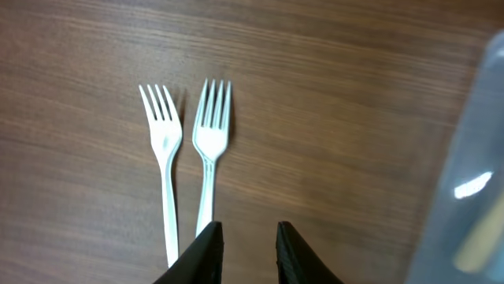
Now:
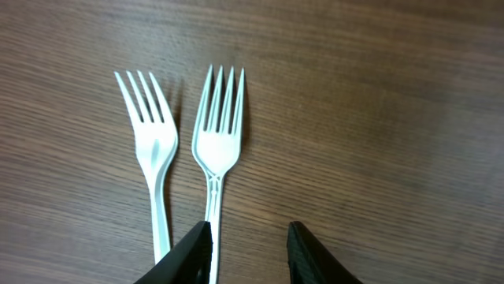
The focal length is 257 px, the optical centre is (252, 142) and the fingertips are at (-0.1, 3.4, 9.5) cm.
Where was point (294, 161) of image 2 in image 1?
[267, 149]
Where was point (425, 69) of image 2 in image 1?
[358, 81]
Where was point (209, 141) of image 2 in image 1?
[205, 134]
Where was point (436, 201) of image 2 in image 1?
[370, 178]
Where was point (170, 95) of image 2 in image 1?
[176, 100]
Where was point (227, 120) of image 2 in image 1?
[218, 119]
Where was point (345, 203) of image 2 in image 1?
[304, 180]
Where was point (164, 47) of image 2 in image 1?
[172, 65]
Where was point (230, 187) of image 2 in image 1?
[221, 169]
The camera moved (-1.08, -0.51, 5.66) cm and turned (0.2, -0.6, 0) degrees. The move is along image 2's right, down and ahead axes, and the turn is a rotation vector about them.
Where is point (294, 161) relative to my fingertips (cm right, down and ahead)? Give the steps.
Same point in image 1: (267, 149)
Lens distortion: small
Without the rotation = (267, 149) rotated by (-0.2, 0.6, 0) degrees = (270, 150)
Shift in x = 270 − 294 = -24 px
Pixels from centre = 270 − 252 = 18 px
Depth = (focal length × move right − pixels from centre × move ahead) / shift = (257 × (-1.08) − 18 × 5.66) / (-24) = (-277.56 − 101.88) / (-24) = -379.44 / (-24) = 15.8 cm
Right of the camera = (x − centre x) × depth / focal length = (294 − 252) × 15.8 / 257 = 2.6 cm
Down from the camera = (y − centre y) × depth / focal length = (161 − 142) × 15.8 / 257 = 1.2 cm
Offset = (right, down, depth) − fingertips = (2.6, 1.2, 15.8) − (-0.1, 3.4, 9.5) = (2.7, -2.2, 6.3) cm
Between the fingers? no
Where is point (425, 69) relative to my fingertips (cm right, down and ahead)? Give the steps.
Same point in image 1: (358, 81)
Lens distortion: small
Without the rotation = (358, 81) rotated by (-0.2, 0.6, 0) degrees = (361, 82)
Shift in x = 361 − 425 = -64 px
Pixels from centre = 361 − 252 = 109 px
Depth = (focal length × move right − pixels from centre × move ahead) / shift = (257 × (-1.08) − 109 × 5.66) / (-64) = (-277.56 − 616.94) / (-64) = -894.5 / (-64) = 14.0 cm
Right of the camera ≈ 9.6 cm
Down from the camera ≈ -4.1 cm
Offset = (right, down, depth) − fingertips = (9.6, -4.1, 14.0) − (-0.1, 3.4, 9.5) = (9.7, -7.5, 4.5) cm
Between the fingers? no
